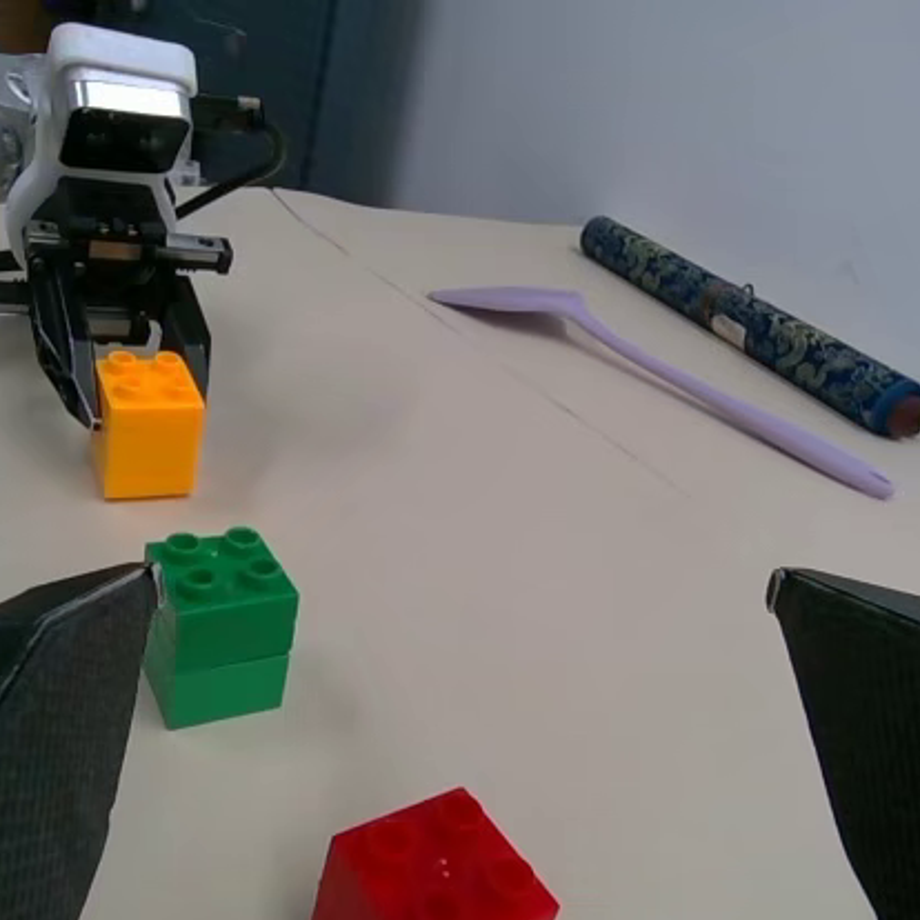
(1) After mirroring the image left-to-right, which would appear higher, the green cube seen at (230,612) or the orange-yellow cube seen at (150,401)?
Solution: the orange-yellow cube
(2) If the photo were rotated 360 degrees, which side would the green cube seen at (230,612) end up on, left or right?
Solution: left
